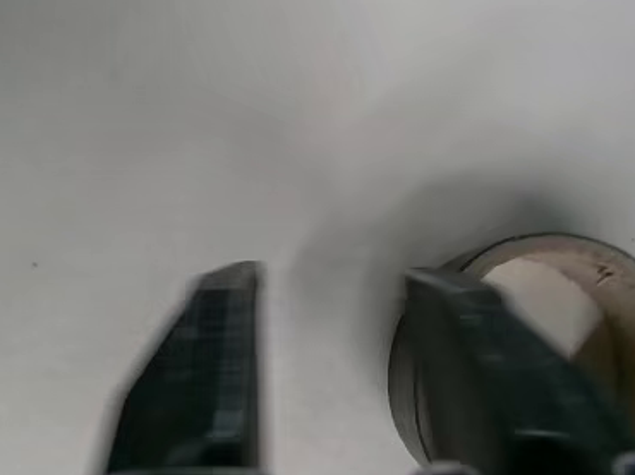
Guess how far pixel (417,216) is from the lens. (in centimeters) 12.9
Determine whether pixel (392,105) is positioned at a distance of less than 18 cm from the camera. Yes
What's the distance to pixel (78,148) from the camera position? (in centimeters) 12.0
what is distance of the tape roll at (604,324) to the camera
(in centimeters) 13.3
